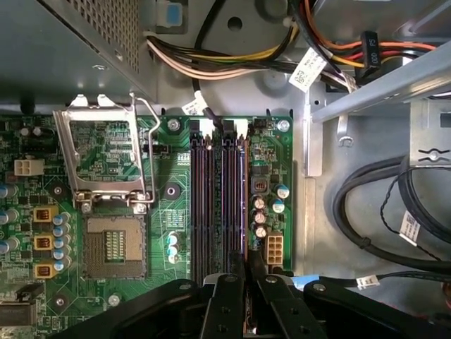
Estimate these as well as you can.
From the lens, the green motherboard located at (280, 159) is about 19 cm away.
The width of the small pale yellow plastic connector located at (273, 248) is 1 cm.
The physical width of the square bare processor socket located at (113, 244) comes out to 4 cm.
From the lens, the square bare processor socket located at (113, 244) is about 18 cm away.
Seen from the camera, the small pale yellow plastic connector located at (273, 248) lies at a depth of 18 cm.
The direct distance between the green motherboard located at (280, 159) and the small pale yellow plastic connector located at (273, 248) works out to 6 cm.
